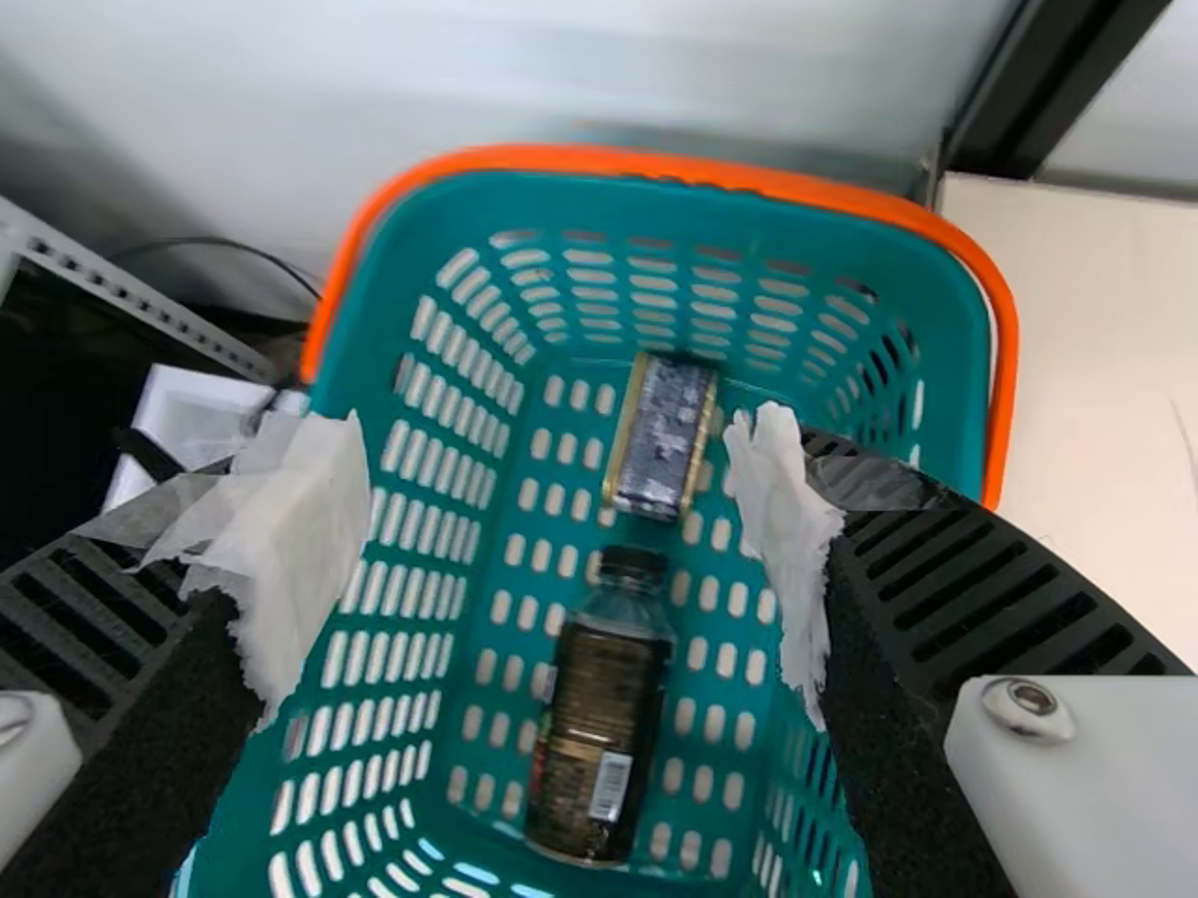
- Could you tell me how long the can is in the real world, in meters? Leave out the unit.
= 0.099
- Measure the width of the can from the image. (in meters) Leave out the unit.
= 0.051
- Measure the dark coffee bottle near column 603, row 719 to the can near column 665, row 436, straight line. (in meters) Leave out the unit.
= 0.160
